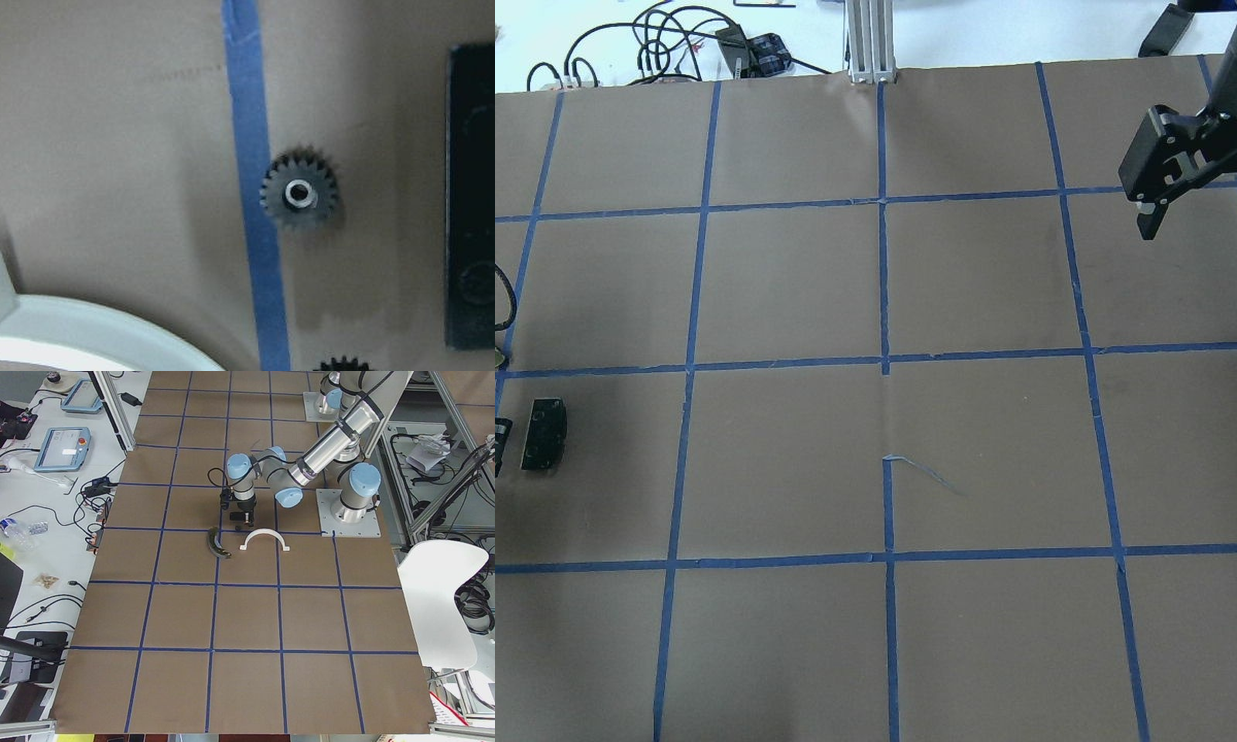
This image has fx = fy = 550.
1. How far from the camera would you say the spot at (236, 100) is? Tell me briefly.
158 mm from the camera.
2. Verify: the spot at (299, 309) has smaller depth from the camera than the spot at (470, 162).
no
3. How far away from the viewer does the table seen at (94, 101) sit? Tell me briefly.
Somewhere near 163 mm.
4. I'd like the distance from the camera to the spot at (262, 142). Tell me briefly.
It's about 160 mm away.
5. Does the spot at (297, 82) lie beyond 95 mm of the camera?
yes
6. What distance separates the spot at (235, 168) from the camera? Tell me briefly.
Approximately 163 mm.
